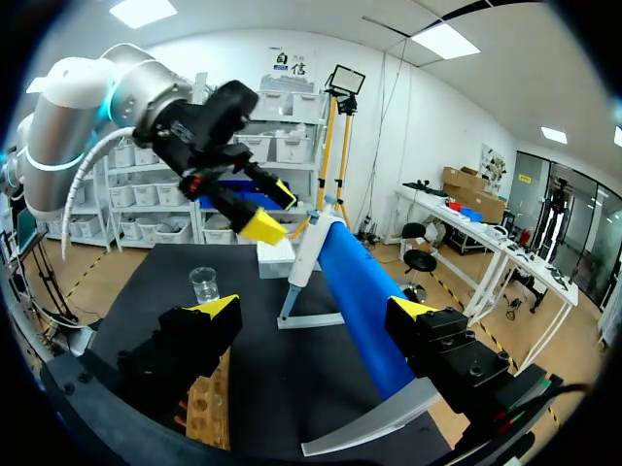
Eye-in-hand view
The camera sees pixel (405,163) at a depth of 100.9 in.
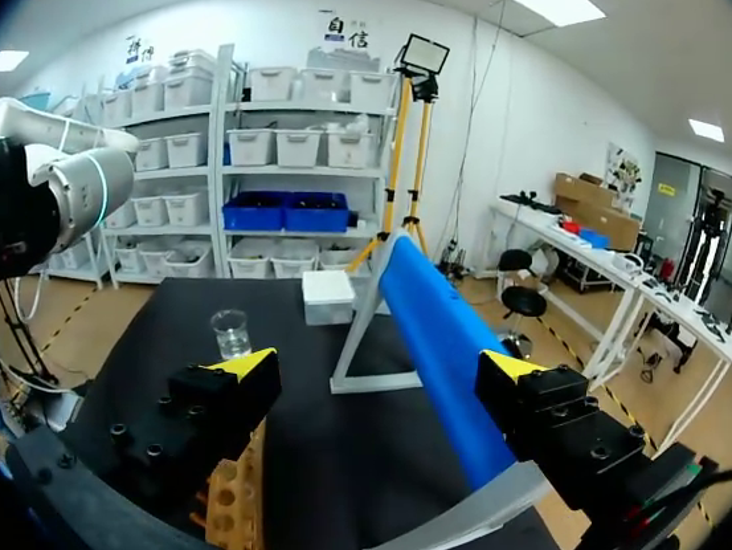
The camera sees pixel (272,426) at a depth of 13.9 in.
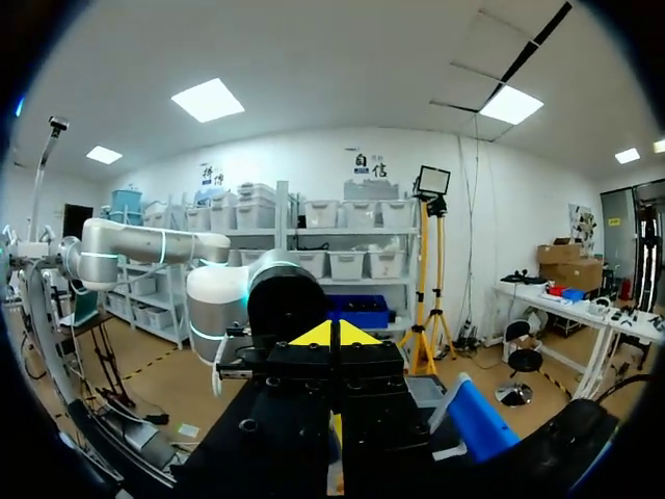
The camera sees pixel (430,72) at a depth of 50.3 in.
